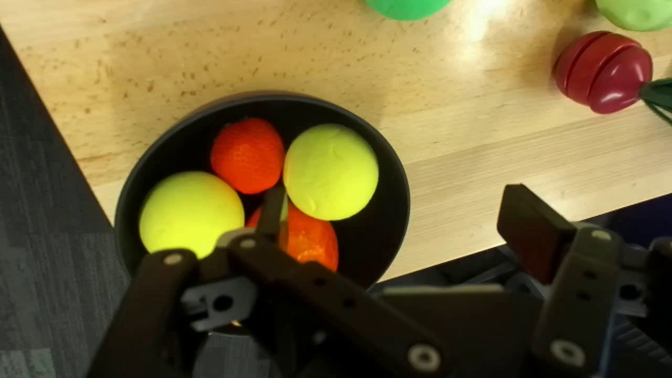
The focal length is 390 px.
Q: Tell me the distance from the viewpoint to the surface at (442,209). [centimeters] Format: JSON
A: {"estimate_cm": 34.4}
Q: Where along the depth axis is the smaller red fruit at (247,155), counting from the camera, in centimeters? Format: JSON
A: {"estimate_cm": 22.2}
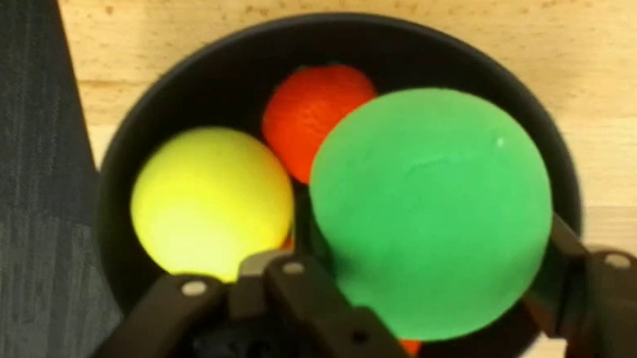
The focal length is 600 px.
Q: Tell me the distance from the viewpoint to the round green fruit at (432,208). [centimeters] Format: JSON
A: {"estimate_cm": 13.2}
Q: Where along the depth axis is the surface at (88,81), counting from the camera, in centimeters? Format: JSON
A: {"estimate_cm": 25.4}
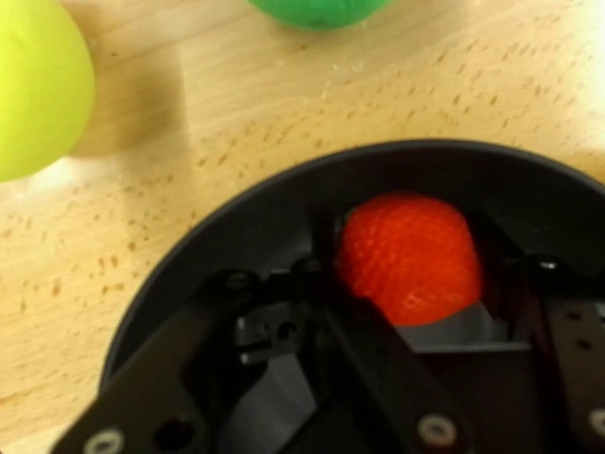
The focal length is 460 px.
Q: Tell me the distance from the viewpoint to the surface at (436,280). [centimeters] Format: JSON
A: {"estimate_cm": 12.9}
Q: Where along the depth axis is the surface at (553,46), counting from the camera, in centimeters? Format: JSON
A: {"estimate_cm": 15.9}
